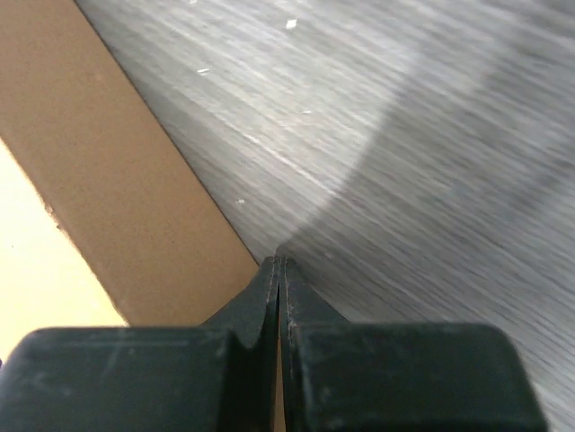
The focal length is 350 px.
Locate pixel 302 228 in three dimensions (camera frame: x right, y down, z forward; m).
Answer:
(0.008, 0.003, 0.140)

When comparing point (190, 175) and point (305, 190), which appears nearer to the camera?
point (305, 190)

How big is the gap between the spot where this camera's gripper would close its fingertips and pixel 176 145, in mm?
70

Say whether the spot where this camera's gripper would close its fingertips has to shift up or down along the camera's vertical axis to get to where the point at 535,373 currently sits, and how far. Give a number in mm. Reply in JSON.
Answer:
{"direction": "down", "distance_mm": 31}

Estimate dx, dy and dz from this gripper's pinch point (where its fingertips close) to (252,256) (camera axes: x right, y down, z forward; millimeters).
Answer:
(-12, -2, 11)

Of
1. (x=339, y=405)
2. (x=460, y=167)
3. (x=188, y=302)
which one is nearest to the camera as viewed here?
(x=339, y=405)

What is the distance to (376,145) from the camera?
113mm

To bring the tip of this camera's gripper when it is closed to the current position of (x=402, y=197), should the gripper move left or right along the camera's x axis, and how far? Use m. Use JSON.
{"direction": "right", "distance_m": 0.041}

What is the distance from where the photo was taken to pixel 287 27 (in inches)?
4.49

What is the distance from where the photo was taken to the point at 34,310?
5.67 inches

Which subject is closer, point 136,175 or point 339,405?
point 339,405

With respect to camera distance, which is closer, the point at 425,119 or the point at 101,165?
the point at 425,119

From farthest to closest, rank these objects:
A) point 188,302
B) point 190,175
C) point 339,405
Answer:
point 190,175 > point 188,302 > point 339,405

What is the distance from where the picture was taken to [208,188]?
0.16 m

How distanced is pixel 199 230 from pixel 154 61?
0.07 meters

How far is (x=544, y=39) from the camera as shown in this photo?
0.08 meters

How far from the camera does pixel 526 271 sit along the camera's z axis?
103 millimetres

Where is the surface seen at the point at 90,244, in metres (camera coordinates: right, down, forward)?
(-0.059, 0.007, 0.107)

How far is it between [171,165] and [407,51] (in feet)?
0.33

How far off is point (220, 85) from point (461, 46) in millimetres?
84

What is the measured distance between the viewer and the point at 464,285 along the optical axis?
11.4 centimetres

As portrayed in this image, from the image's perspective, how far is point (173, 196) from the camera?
142mm

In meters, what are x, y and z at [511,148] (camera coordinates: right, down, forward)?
(0.062, -0.019, 0.094)

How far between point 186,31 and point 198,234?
0.08 m

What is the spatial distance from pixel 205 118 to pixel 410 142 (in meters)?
0.08

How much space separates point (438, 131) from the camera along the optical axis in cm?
10.2
